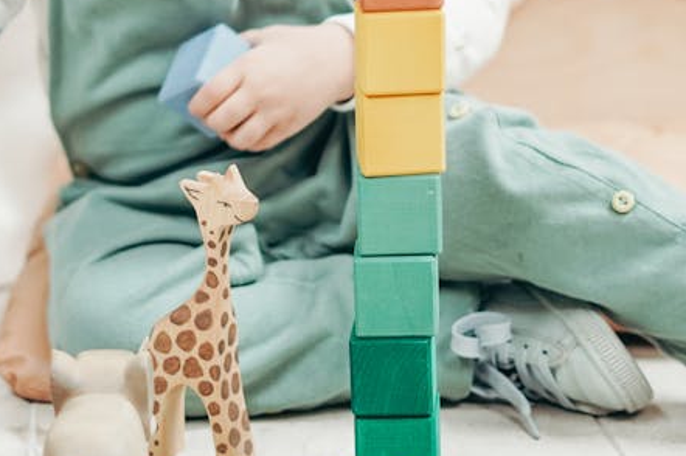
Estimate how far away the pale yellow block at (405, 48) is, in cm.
83.4
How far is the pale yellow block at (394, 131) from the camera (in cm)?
84.4
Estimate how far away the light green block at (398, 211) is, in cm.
85.5
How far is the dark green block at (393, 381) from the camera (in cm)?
88.0
